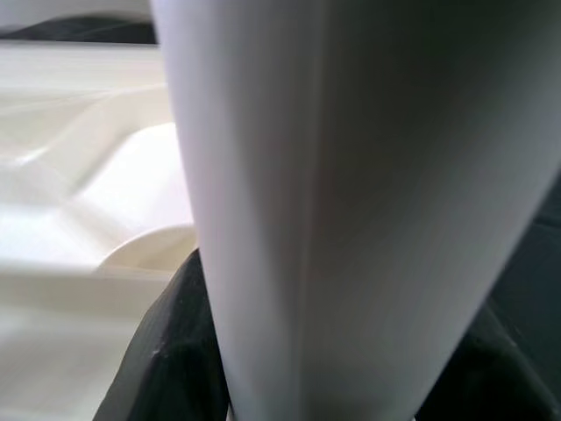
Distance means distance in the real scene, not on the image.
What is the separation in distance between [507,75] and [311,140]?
25 mm

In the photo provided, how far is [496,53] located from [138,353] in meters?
0.066

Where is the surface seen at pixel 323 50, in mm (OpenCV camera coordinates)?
(5, -19, 43)

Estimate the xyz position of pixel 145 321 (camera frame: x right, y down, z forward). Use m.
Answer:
(-0.024, 0.021, 0.063)

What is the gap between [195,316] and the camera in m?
0.061

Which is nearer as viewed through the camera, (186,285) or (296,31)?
(296,31)

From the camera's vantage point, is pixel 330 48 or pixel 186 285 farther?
pixel 186 285

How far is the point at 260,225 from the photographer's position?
57 mm

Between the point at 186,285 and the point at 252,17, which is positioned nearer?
the point at 252,17

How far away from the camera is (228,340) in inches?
2.43

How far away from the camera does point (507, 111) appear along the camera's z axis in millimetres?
46

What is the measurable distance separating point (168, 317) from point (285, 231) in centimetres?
2.5

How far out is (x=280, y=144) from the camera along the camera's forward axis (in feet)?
0.162

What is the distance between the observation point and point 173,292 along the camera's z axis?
64mm

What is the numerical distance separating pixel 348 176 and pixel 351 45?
17 millimetres

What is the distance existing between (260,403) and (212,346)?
1.4 centimetres

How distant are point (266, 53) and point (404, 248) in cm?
3.5

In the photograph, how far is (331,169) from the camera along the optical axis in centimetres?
5.0

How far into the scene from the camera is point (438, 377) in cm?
6.2

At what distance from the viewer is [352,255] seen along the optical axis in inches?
2.21

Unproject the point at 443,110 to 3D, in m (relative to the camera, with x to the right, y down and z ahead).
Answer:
(0.020, -0.012, 0.045)
